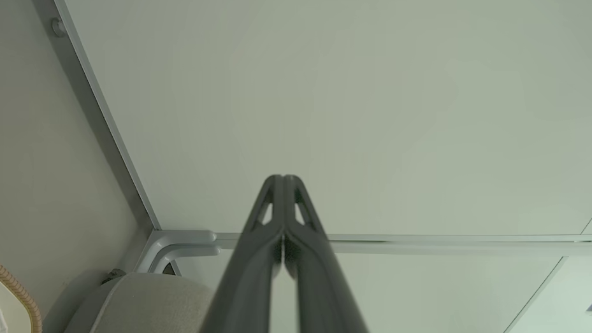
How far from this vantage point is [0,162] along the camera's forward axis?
46.1cm

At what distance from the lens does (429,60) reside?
0.56 m

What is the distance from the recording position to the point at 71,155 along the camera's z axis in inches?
24.30

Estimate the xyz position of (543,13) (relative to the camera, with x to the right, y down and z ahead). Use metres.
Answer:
(0.393, -0.244, 0.502)

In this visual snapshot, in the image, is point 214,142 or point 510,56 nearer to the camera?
point 510,56

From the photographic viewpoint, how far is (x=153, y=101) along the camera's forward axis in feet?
2.03

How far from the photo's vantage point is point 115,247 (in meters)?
0.77

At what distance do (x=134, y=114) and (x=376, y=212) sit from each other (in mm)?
608

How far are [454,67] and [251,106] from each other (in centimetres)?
37.7

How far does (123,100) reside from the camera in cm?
62.1

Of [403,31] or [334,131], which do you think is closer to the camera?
[403,31]

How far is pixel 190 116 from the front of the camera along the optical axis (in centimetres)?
63.8

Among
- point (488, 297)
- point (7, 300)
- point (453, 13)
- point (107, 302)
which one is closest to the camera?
point (7, 300)

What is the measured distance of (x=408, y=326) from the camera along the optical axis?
1.09 metres

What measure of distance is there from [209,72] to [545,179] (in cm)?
74.8

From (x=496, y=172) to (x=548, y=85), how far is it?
8.02 inches

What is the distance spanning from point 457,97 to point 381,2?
22.9 cm

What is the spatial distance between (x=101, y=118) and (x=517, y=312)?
1334 mm

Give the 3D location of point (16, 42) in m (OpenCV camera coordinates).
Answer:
(-0.484, -0.216, 0.489)

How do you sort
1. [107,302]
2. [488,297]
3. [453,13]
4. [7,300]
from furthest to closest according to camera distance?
[488,297] > [107,302] > [453,13] > [7,300]

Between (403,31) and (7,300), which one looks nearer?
(7,300)

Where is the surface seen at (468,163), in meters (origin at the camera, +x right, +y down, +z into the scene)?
(0.368, -0.007, 0.684)

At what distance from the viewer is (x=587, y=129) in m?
0.62
